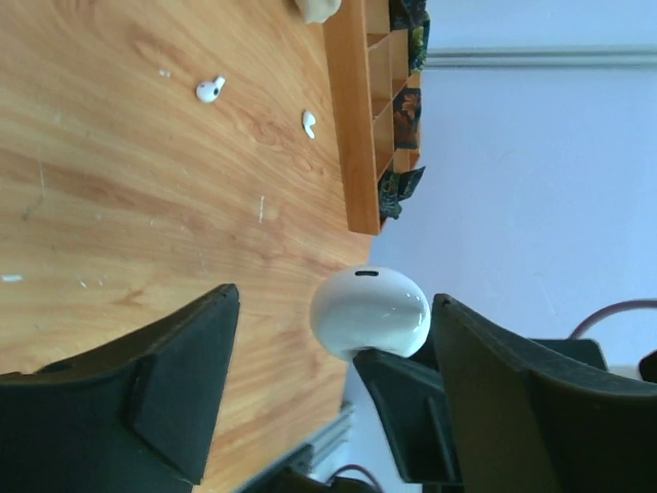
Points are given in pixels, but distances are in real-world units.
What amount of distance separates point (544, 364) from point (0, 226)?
231 millimetres

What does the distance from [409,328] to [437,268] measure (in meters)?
0.658

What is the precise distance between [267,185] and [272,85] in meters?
0.093

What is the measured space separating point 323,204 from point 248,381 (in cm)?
23.3

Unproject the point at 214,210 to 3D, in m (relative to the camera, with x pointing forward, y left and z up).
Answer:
(0.327, 0.099, 0.033)

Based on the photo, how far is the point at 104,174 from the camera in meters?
0.232

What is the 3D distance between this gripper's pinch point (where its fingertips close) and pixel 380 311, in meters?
0.018

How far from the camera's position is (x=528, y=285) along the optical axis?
72.6cm

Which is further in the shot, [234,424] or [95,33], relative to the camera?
[234,424]

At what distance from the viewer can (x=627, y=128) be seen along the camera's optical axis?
0.699 meters

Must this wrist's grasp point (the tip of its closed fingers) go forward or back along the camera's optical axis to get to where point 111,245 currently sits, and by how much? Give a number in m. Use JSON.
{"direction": "forward", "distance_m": 0.095}

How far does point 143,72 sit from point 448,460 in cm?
27.4

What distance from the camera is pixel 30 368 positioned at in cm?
21.1

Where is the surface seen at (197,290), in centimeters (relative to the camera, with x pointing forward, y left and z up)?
(32.4, 11.1, -3.2)

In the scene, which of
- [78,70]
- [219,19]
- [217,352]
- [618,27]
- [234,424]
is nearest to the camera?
[217,352]

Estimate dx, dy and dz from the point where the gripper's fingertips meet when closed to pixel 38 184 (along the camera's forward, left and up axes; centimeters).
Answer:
(5.1, 14.9, 5.2)

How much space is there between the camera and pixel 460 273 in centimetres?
77.2

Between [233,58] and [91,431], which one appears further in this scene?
[233,58]

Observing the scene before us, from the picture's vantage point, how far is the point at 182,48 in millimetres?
270

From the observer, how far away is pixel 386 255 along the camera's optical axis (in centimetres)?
83.0

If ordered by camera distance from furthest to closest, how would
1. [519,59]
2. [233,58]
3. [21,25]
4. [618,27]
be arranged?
1. [519,59]
2. [618,27]
3. [233,58]
4. [21,25]

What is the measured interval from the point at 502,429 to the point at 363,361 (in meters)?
0.078

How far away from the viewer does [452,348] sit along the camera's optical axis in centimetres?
12.3

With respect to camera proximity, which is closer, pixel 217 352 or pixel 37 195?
pixel 217 352

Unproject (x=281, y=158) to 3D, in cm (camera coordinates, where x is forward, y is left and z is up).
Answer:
(41.0, 5.4, 9.3)

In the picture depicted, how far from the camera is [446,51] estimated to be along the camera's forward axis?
81.3 cm

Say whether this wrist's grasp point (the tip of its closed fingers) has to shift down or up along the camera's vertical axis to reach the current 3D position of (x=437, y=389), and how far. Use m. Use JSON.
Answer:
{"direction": "down", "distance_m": 0.038}
